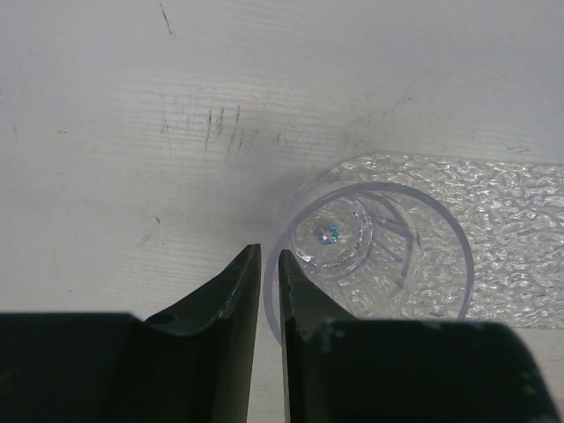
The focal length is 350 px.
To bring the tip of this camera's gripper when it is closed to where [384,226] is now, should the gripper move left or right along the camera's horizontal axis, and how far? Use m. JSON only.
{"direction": "right", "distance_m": 0.073}

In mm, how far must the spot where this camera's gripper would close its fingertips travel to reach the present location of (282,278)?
40

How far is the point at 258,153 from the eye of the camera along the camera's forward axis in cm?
21.1

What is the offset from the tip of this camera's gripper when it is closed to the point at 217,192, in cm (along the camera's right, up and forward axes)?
(-3.4, 3.1, 6.5)

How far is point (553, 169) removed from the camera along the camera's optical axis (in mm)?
228

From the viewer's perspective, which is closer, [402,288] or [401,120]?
[401,120]

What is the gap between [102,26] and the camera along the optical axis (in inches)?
7.48

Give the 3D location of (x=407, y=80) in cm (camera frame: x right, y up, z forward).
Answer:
(7.7, 8.2, 20.9)

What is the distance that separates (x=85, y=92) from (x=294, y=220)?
14.4 cm

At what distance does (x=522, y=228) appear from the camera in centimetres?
23.5

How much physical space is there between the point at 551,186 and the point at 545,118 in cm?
4.5

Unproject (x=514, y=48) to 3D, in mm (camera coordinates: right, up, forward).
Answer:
(144, 102, 210)

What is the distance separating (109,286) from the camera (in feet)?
0.72

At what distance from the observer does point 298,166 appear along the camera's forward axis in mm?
214

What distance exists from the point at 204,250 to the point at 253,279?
0.10 meters

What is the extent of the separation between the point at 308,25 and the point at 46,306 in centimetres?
23.8

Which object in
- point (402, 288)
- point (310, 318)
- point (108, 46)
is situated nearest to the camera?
point (310, 318)

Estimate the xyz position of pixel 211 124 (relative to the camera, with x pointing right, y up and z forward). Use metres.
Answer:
(-0.041, 0.054, 0.205)

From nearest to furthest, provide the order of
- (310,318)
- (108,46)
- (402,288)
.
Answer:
1. (310,318)
2. (108,46)
3. (402,288)

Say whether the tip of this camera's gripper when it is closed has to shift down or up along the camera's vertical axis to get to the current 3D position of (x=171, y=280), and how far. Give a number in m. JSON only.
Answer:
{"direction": "down", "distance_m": 0.025}

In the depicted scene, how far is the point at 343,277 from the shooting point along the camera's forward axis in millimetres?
232

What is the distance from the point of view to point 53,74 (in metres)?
0.19

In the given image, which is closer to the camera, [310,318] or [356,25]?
[310,318]

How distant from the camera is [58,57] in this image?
0.629 ft

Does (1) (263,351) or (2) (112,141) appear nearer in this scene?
(2) (112,141)

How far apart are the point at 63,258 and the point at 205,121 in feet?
0.41

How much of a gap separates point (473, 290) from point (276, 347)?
0.472 ft
